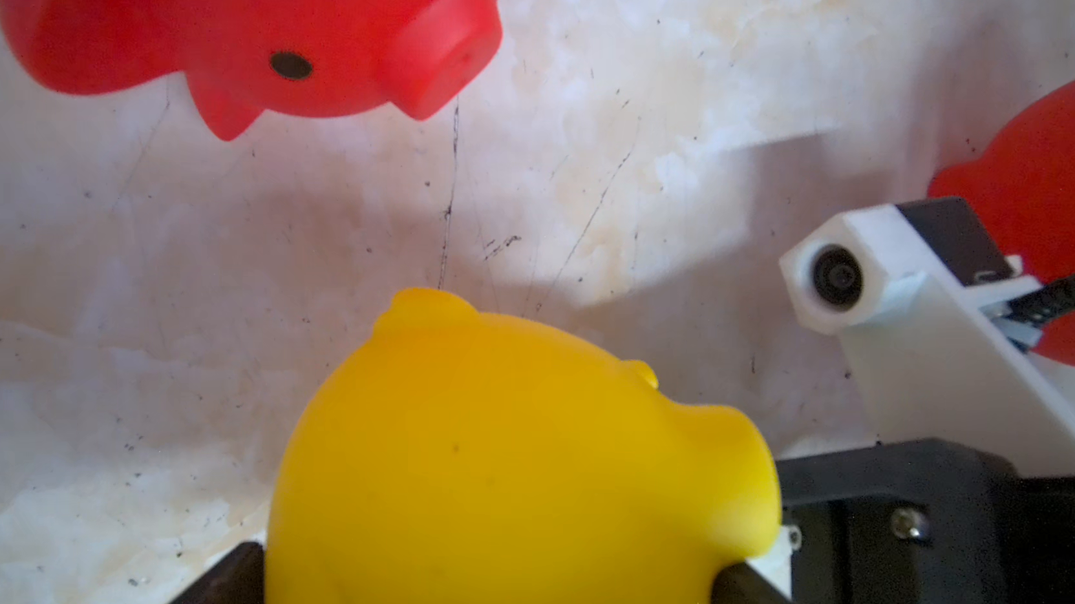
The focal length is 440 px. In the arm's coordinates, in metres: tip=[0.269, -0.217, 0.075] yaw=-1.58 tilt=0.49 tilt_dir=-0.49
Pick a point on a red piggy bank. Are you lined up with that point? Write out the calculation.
Red piggy bank: at (321, 24)
Spot straight below the gripper: (431, 457)
Gap right in the picture ≈ -0.030 m
Gap up in the picture ≈ 0.100 m
Picture right, in the arm's axes = (cos(yaw), sin(yaw)) = (cos(-1.58), sin(-1.58)) = (-0.009, -1.000)
Picture up, in the arm's axes = (-sin(yaw), cos(yaw)) = (1.000, -0.009)
Move = gap right × picture right + gap up × picture up = -0.030 × (-0.009, -1.000) + 0.100 × (1.000, -0.009) = (0.100, 0.029) m
Target = tip + move = (0.269, -0.217) + (0.100, 0.029) = (0.369, -0.188) m
Length of the move = √(0.100² + 0.029²) = 0.104 m
Lined up (within 0.02 m)? 0.104 ≥ 0.02, so no
